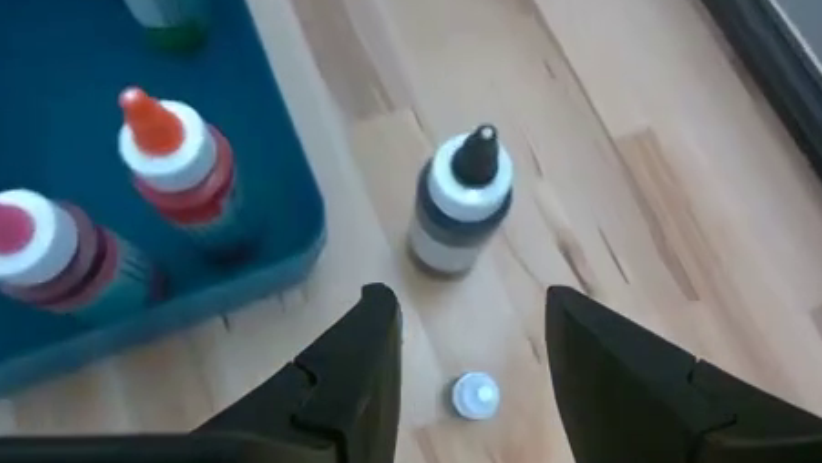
The camera is separated from the black-capped bottle near <463, 203> by 19 centimetres.
